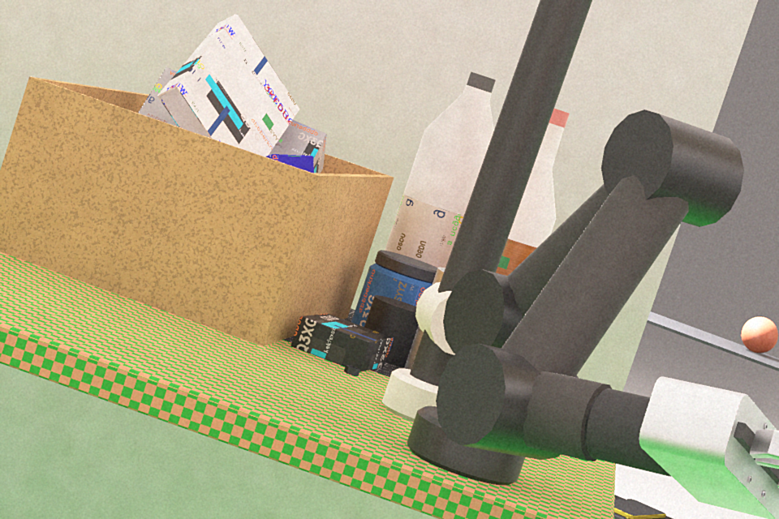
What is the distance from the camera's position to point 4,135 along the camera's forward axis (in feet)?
8.66

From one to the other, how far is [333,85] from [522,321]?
1221mm

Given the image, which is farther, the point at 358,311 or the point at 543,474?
the point at 358,311

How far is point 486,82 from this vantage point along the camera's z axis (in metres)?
2.21

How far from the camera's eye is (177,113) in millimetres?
1952

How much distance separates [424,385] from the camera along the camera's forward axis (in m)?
1.71

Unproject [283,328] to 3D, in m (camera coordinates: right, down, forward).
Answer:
(-0.104, 0.068, 1.911)

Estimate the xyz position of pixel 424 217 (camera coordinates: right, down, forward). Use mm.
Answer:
(40, -47, 2194)

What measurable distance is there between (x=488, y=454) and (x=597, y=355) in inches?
41.03

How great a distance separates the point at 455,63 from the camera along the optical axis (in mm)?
2560

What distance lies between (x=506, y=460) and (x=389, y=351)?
0.43 metres

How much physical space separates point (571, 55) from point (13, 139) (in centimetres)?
55.4

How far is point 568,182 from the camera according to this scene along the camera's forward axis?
8.370 ft

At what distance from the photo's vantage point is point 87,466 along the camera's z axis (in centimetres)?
265.3

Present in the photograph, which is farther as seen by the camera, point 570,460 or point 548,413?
point 570,460

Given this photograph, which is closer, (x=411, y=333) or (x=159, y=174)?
(x=159, y=174)

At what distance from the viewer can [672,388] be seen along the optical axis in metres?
1.26
